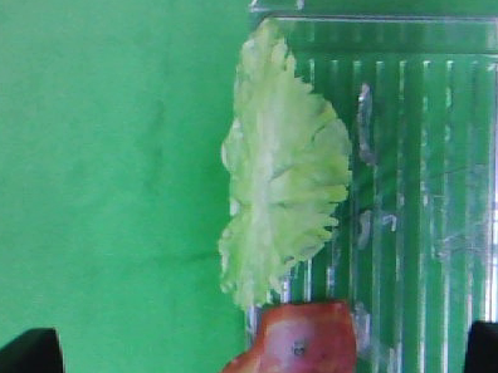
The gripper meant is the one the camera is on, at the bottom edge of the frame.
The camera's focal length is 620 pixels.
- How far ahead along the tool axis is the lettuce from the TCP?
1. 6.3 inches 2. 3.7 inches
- 1
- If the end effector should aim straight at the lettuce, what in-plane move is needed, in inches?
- right: 0.5 inches and up: 0.1 inches
